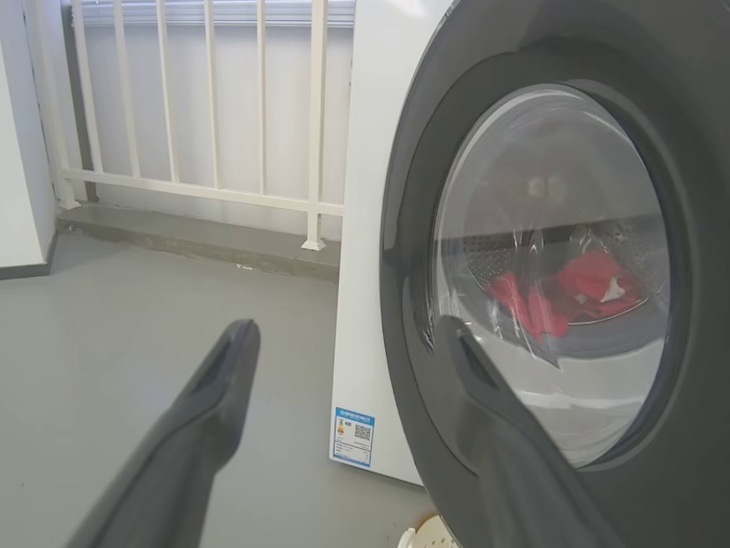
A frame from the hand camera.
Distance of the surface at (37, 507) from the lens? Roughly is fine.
About 2 feet
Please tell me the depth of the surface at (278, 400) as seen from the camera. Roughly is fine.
About 3 feet
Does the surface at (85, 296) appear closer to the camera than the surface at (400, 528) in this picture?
No
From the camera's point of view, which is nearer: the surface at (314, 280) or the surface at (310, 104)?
The surface at (310, 104)
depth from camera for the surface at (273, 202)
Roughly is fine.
About 5 feet
